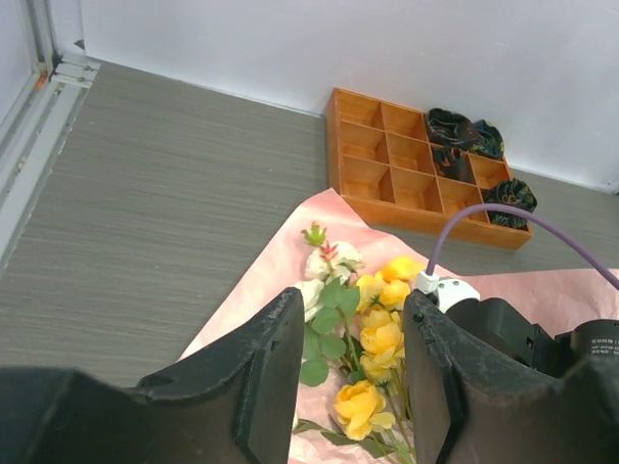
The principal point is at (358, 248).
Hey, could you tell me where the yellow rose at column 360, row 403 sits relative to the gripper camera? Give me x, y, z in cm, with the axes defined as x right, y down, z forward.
[0.2, 16.4, 46.8]
